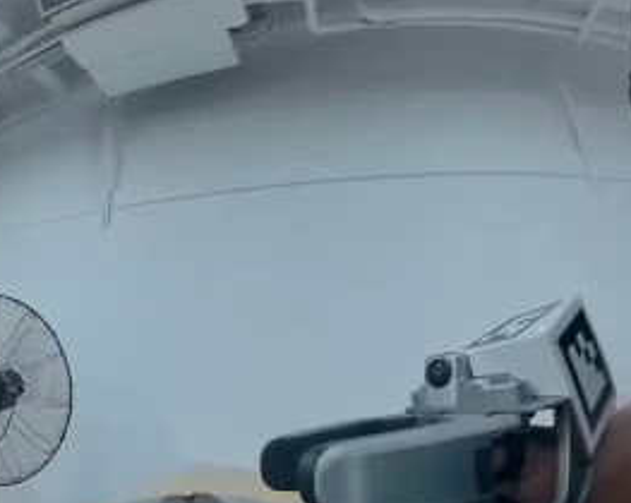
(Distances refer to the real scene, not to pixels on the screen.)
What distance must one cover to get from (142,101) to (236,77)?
66.8cm

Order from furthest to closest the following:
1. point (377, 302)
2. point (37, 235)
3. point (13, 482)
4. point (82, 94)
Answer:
1. point (82, 94)
2. point (37, 235)
3. point (377, 302)
4. point (13, 482)

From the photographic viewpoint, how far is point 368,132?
80.82 inches

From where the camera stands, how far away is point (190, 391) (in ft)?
5.32

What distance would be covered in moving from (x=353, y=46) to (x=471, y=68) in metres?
0.70

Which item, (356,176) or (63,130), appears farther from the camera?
(63,130)

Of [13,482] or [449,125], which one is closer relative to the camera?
[13,482]

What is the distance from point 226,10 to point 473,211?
155.8 centimetres

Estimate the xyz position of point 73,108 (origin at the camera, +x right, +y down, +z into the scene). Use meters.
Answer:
(-1.761, -1.210, 2.360)

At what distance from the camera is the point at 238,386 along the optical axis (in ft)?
5.34

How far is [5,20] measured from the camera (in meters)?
1.70

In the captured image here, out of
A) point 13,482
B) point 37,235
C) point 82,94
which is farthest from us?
point 82,94

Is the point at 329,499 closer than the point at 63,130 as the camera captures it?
Yes

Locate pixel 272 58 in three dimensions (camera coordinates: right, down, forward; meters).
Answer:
(-0.215, -1.246, 2.289)

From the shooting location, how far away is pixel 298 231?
1.88 meters

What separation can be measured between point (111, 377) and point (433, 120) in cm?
226.1

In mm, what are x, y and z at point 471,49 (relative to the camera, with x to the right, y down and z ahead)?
(1001, -1242, 2226)

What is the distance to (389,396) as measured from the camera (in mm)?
1593

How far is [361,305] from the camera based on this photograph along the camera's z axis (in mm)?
1740

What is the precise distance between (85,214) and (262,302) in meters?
1.34

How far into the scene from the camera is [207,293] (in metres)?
1.79

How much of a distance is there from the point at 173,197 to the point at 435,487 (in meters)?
2.12

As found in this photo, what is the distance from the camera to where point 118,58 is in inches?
72.47
